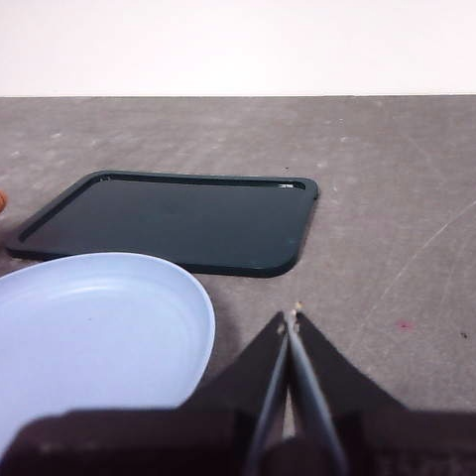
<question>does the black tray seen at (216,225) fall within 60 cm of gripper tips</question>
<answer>yes</answer>
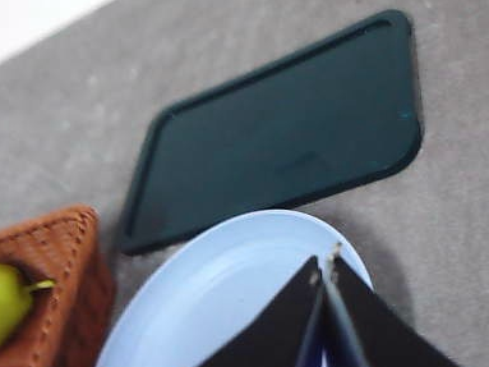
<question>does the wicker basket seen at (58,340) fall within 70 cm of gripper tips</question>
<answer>yes</answer>
